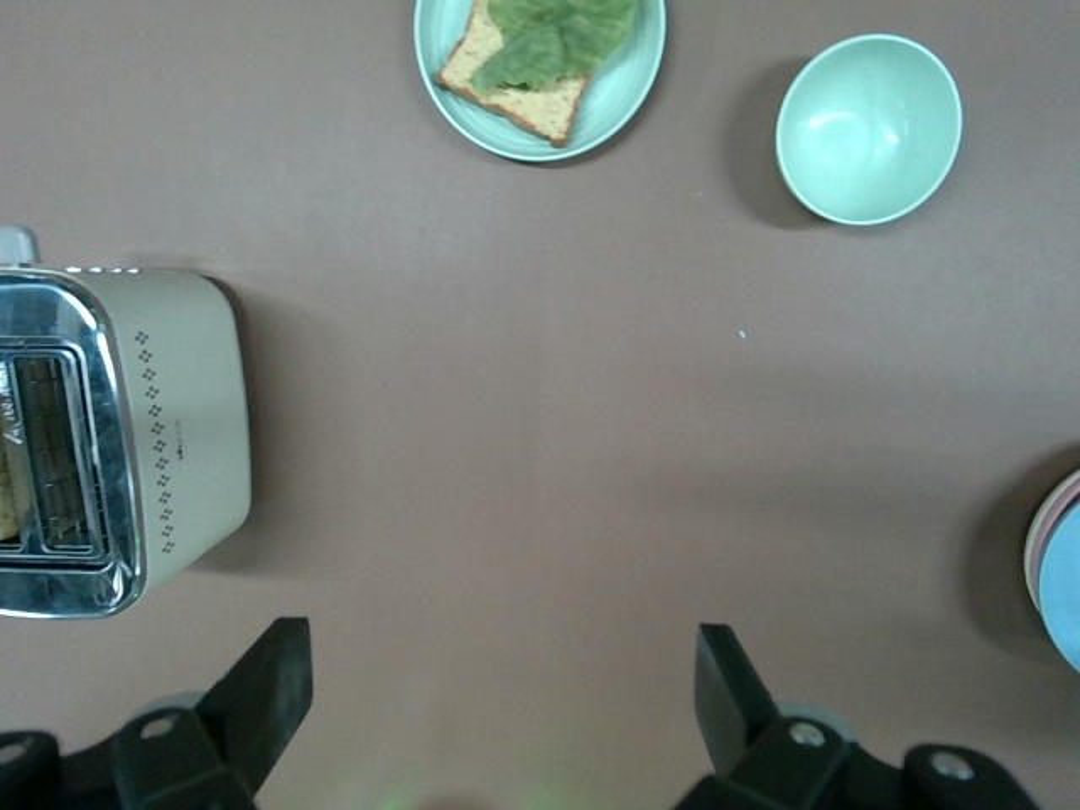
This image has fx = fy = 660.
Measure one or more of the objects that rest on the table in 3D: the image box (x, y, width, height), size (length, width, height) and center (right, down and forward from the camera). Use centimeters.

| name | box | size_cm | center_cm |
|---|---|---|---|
| mint green bowl | [776, 34, 186, 190] | [13.0, 12.8, 5.1] | [25.1, -21.2, 51.2] |

